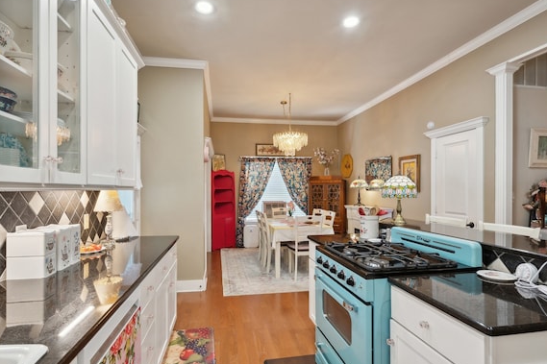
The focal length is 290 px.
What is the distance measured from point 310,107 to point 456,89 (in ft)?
9.03

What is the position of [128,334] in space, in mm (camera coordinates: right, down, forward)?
(-642, 676, 1246)

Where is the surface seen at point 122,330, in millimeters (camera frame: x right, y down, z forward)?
(-635, 627, 1185)

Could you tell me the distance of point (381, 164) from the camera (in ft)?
17.1

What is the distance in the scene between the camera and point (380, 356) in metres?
1.45

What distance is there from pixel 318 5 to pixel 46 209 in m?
2.64

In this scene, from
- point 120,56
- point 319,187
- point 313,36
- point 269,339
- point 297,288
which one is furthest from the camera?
point 319,187

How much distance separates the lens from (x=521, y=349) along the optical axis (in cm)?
93

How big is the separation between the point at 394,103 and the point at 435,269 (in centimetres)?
394

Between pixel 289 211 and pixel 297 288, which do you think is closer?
pixel 297 288

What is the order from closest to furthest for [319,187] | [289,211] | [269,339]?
[269,339] < [289,211] < [319,187]

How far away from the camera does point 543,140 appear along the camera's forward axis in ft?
10.2

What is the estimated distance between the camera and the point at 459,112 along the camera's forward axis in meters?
3.55

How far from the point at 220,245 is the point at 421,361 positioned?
5510 millimetres

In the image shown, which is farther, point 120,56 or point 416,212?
point 416,212

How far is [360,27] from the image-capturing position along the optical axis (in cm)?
301

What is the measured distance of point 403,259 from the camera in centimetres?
162

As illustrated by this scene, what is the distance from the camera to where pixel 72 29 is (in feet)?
4.55

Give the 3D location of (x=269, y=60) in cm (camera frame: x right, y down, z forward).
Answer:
(-5, -155, 373)

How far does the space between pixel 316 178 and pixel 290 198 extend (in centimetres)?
84

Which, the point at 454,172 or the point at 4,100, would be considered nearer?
the point at 4,100

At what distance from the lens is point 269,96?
17.0 feet

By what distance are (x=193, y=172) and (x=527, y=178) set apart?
12.3ft
